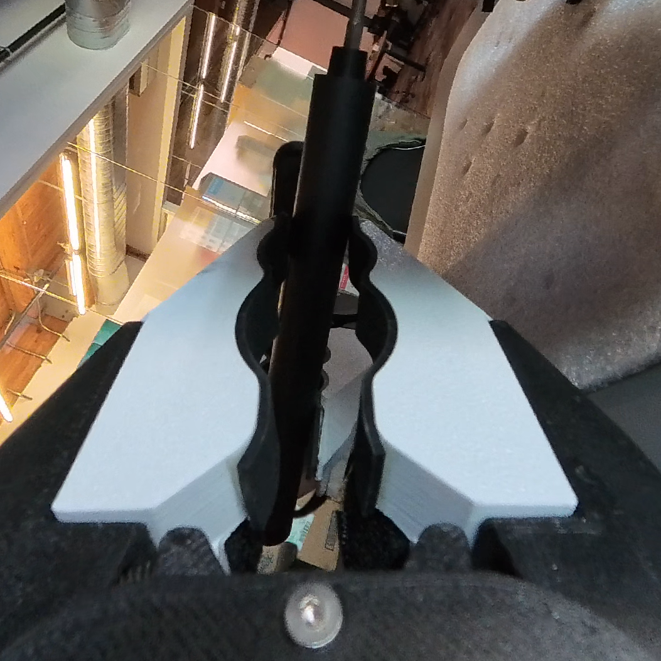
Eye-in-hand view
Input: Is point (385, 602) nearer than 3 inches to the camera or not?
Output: yes
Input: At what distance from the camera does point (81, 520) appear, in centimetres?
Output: roughly 6.6 centimetres
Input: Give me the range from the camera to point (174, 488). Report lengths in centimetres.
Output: roughly 6.9 centimetres
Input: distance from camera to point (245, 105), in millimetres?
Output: roughly 3391 millimetres
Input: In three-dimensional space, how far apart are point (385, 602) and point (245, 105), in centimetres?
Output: roughly 376.8 centimetres
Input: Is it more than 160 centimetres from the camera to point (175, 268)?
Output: yes
